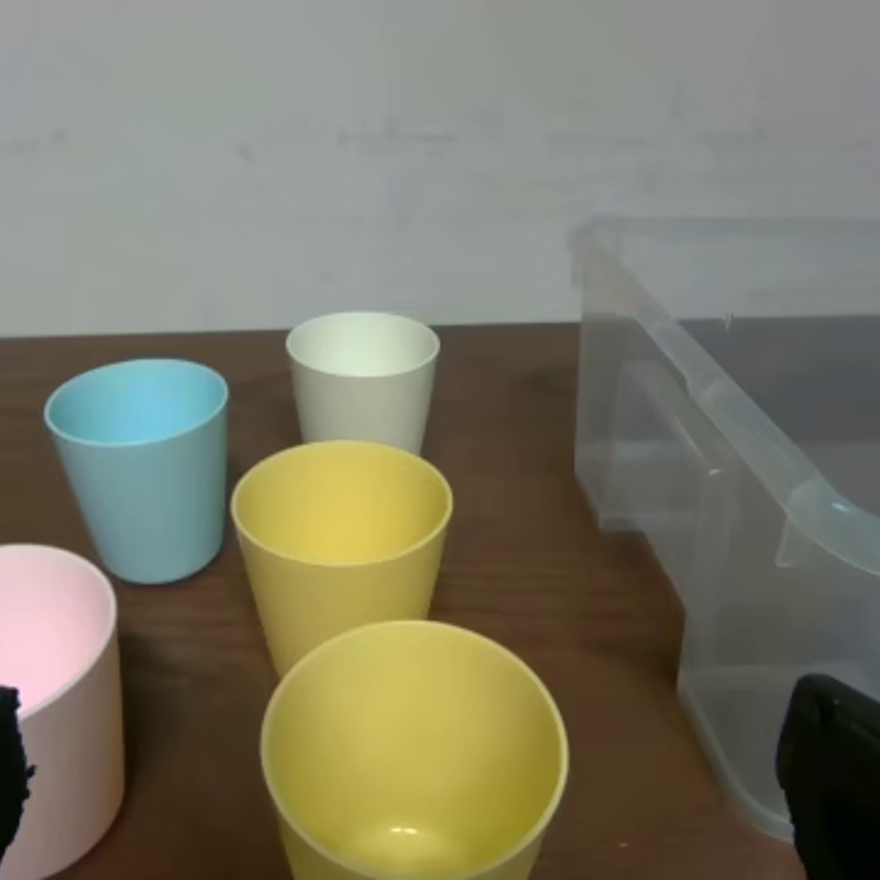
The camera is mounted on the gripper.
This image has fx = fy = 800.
Question: From the camera's view, which side of the light blue cup near (133,416) should you push, left or right, to slide it toward the yellow cup near (341,504)?
Answer: left

Question: Taking error as where the robot ended minus where it should be, in image x increasing rightward: if it should be at the light blue cup near (133,416) but ended at the yellow cup near (341,504), is the error positive or negative?
Answer: positive

